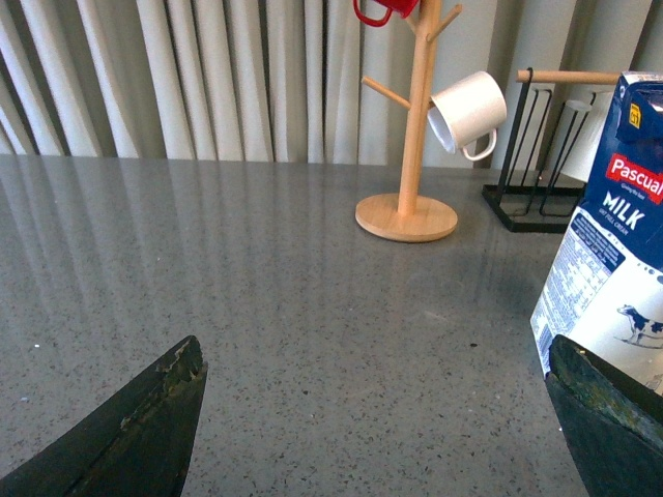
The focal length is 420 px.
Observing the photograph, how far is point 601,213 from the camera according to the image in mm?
271

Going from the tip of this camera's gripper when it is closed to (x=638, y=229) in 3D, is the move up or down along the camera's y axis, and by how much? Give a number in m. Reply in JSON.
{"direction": "up", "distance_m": 0.036}

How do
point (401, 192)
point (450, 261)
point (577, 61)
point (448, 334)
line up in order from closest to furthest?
point (448, 334) → point (450, 261) → point (401, 192) → point (577, 61)

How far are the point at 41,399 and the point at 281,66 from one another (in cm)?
54.9

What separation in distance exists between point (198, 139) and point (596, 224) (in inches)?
24.68

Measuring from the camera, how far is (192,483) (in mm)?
224

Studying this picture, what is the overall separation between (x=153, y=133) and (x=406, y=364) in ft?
2.115

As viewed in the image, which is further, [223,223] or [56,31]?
[56,31]

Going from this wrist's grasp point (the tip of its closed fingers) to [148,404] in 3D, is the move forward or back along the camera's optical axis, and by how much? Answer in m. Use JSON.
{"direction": "back", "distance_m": 0.028}

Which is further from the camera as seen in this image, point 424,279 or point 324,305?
point 424,279

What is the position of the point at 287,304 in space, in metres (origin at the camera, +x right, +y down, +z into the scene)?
(-0.040, 0.045, 0.372)

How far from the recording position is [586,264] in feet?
0.895

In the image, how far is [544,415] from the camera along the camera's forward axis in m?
0.272

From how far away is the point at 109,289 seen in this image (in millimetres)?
384

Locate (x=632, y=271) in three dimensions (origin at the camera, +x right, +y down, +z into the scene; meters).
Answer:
(0.172, 0.010, 0.234)

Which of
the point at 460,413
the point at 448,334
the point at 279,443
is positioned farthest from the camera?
the point at 448,334

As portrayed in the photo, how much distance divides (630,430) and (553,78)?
0.508m

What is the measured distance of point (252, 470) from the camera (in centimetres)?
23.2

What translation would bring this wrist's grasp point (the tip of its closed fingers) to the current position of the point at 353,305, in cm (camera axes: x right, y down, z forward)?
(1.1, 2.5, 27.1)

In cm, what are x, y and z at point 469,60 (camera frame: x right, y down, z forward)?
(21.4, -30.1, 63.6)

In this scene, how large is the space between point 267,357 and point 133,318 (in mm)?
127

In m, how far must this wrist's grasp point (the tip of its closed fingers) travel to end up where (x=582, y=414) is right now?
0.048

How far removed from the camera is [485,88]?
0.436 metres

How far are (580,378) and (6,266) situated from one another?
1.642 ft

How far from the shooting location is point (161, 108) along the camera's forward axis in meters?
0.693

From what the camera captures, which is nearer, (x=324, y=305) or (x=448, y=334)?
(x=448, y=334)

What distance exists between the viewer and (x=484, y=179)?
0.699m
